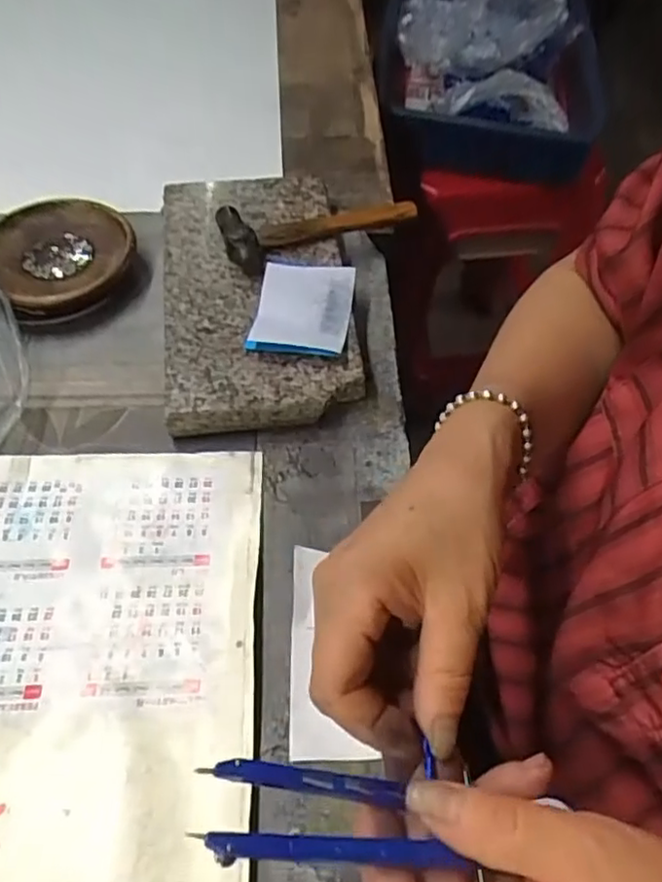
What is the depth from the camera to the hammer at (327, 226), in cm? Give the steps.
Opposite edges: (215, 220), (417, 215)
Physical size parallel to the image plane ≈ 15.7 cm
Size in the image = √((417 − 215)² + (220 − 215)²) = 202 px
Focal length ≈ 650 px
Distance from the camera = focal length × physical size ÷ size in the image = 650 × 15.7 ÷ 202 = 50.5 cm
